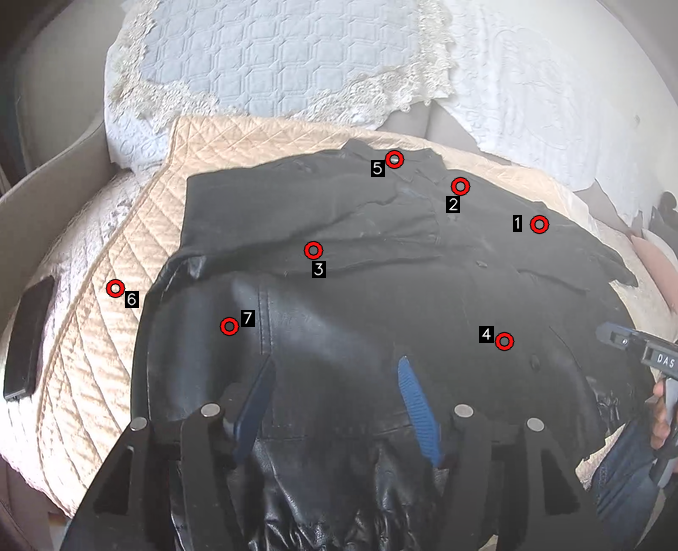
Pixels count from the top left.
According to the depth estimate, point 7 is 6.1 in from the camera.
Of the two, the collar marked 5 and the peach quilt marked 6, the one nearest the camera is the peach quilt.
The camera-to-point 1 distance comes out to 13.9 in.
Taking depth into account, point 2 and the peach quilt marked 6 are 20.2 in apart.
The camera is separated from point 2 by 15.7 in.
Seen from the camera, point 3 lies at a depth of 8.7 in.
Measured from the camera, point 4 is 7.1 in away.
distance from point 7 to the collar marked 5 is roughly 15.3 in
